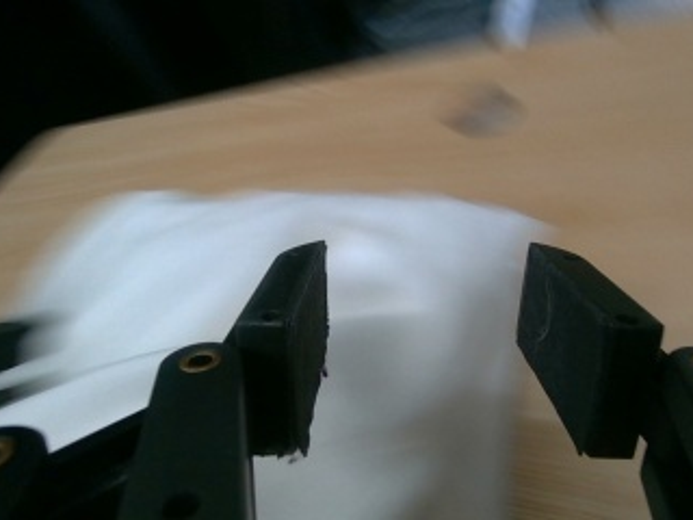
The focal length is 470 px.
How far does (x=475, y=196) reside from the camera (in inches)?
10.27

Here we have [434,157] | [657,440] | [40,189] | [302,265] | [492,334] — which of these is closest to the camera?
[657,440]

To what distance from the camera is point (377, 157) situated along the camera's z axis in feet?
1.050

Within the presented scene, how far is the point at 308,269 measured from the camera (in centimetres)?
9.3

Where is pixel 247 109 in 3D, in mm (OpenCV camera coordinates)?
(-92, -141, 448)

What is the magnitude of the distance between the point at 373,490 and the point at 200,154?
33.5 centimetres

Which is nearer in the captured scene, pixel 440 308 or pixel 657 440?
pixel 657 440

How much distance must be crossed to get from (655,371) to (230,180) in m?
0.342

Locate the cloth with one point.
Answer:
[247, 248]

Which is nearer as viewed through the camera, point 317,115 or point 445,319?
point 445,319

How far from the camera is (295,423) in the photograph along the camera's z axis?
0.076 meters

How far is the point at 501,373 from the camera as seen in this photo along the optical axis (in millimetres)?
189

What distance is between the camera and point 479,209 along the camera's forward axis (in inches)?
9.80

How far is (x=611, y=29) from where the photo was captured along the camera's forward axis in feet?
1.028

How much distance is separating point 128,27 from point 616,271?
1.491 meters

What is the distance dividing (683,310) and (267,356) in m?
0.179

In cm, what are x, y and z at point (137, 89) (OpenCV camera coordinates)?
(-58.5, -47.8, 135.9)

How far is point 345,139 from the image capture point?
0.348m
